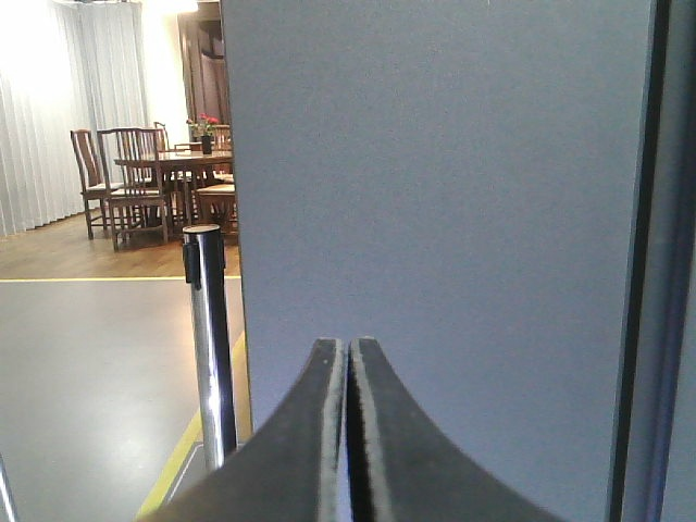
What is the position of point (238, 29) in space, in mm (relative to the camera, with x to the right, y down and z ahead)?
(-93, -183, 462)

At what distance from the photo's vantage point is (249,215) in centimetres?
50.1

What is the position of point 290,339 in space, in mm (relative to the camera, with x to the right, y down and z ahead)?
(-56, 94, 529)

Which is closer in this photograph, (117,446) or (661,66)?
(661,66)

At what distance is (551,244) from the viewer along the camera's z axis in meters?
0.50

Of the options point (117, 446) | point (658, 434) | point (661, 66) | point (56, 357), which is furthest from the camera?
point (56, 357)

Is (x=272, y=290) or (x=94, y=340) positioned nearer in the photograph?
(x=272, y=290)

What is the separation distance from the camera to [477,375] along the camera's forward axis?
534mm

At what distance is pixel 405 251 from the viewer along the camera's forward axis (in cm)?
50.6

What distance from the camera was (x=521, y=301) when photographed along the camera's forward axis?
0.52m

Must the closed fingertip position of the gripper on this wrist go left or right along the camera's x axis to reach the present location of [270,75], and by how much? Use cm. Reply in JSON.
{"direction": "left", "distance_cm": 6.8}

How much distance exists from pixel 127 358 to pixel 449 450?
2686 millimetres

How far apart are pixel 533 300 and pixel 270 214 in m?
0.26

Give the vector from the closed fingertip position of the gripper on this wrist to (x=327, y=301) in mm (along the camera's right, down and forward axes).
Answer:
(-20, 26, 399)

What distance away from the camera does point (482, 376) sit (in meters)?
0.53

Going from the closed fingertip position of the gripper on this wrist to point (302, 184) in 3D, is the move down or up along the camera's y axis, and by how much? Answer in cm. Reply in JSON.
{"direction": "up", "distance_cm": 8.5}

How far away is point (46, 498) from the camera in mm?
1591

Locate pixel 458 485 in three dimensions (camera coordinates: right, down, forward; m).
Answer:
(0.013, 0.029, 0.066)

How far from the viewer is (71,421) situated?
2.00 meters

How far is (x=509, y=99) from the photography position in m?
0.47

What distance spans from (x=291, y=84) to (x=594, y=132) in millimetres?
268

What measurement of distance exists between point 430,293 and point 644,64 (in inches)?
10.60

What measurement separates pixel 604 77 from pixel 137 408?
202.8 cm

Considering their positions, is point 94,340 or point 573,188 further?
point 94,340

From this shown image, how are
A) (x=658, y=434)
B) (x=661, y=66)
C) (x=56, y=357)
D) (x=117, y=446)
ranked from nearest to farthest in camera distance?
(x=661, y=66)
(x=658, y=434)
(x=117, y=446)
(x=56, y=357)

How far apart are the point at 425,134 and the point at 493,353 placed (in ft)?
0.73

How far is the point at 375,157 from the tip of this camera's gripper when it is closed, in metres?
0.38
